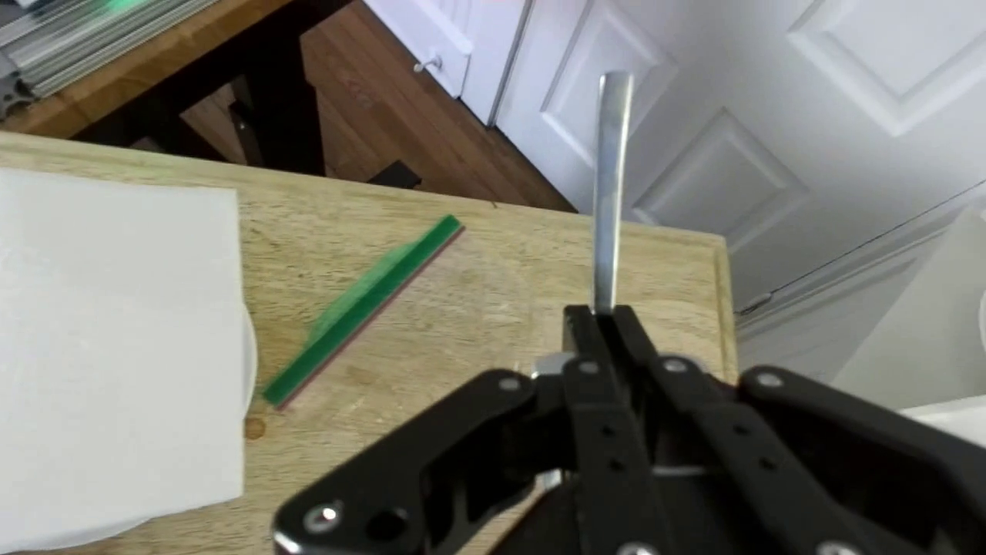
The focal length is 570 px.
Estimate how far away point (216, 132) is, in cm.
120.7
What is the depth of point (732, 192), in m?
1.09
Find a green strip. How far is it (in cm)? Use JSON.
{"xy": [354, 307], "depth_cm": 36.1}
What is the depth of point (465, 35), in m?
1.40
